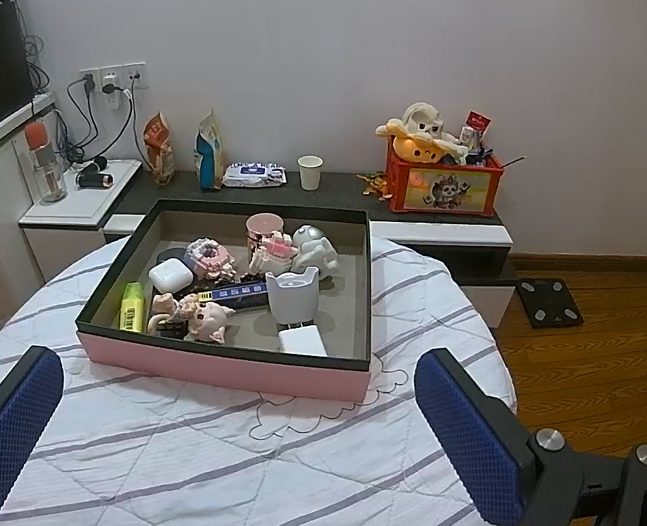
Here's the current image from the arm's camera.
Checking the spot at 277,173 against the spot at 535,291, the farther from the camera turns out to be the spot at 535,291.
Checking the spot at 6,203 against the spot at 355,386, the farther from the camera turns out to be the spot at 6,203.
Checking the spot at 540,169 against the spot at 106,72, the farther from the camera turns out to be the spot at 540,169.
